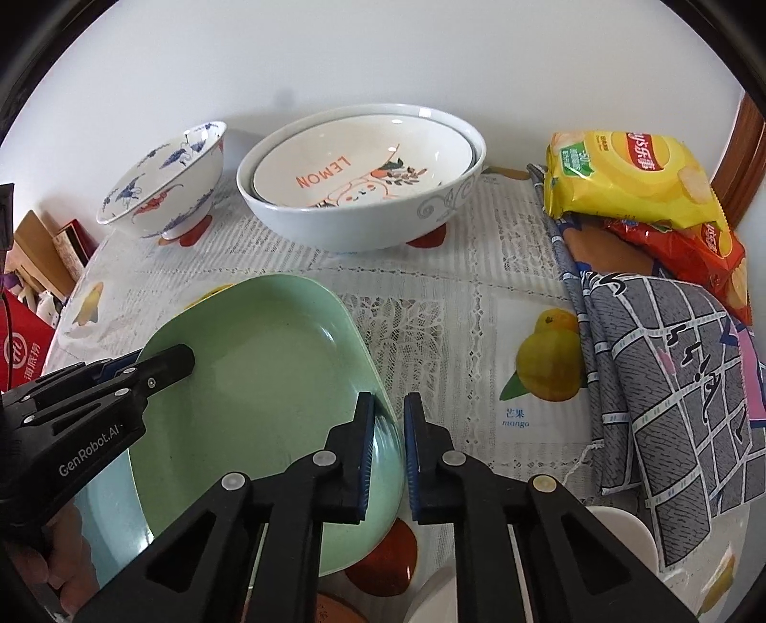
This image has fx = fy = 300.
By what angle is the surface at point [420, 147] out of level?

~58°

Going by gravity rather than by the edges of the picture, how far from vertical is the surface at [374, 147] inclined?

~35°

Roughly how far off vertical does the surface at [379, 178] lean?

~89°

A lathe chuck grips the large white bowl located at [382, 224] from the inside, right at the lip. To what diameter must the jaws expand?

~18.9 centimeters

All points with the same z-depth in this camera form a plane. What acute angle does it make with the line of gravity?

~57°

